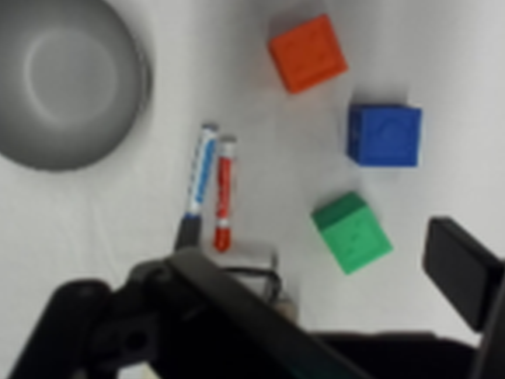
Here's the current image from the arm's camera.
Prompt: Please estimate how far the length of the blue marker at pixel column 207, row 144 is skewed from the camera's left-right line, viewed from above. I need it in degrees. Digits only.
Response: 78

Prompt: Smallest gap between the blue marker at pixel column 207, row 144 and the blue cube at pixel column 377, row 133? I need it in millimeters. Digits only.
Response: 130

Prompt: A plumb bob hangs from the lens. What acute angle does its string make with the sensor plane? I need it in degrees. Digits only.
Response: 76

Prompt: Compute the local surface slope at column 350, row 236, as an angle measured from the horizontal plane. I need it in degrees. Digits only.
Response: 4

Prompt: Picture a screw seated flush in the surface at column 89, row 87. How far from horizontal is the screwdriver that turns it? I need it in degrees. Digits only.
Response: 87

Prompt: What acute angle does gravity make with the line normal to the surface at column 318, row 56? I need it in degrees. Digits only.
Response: 6

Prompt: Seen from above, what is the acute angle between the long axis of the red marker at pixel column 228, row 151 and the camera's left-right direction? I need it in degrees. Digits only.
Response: 86

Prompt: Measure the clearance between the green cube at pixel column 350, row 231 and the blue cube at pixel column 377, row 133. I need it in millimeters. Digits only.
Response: 37

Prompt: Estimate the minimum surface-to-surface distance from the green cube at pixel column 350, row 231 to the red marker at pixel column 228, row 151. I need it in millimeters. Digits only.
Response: 86

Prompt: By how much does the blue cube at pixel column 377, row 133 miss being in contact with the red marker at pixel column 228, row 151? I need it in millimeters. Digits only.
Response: 113

